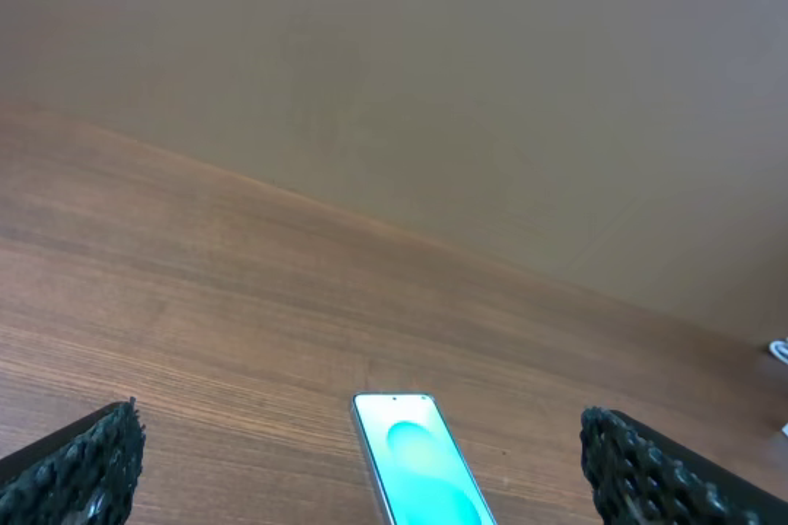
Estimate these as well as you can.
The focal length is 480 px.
Left or right: which way must the jaws travel to line up with the phone @ (423, 480)? -> Right
In the end effector frame, what up/down move lines me up with the phone @ (423, 480) (centimetres)? -> 18.2cm down
distance from camera to the phone @ (423, 480) (centimetres)? -> 29.9cm
